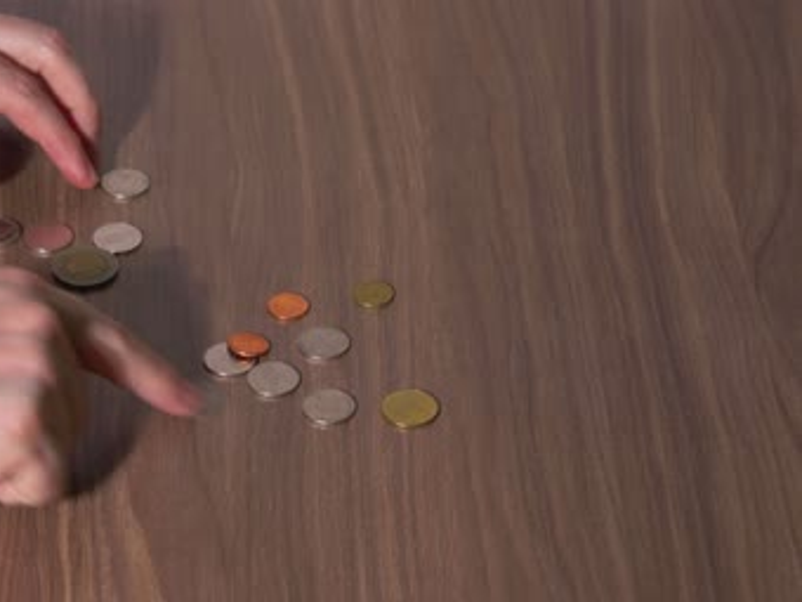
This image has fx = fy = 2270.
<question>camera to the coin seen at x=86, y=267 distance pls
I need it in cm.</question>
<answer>I'd estimate 89.4 centimetres.</answer>
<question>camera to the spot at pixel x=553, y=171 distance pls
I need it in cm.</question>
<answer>I'd estimate 94.6 centimetres.</answer>
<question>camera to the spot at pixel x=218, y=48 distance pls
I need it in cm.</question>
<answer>I'd estimate 102.5 centimetres.</answer>
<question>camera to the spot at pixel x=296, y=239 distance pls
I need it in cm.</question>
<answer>I'd estimate 90.8 centimetres.</answer>
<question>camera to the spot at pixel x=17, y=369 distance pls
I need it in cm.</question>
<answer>I'd estimate 80.3 centimetres.</answer>
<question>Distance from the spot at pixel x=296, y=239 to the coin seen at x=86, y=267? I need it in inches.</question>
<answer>Roughly 3.3 inches in a straight line.</answer>
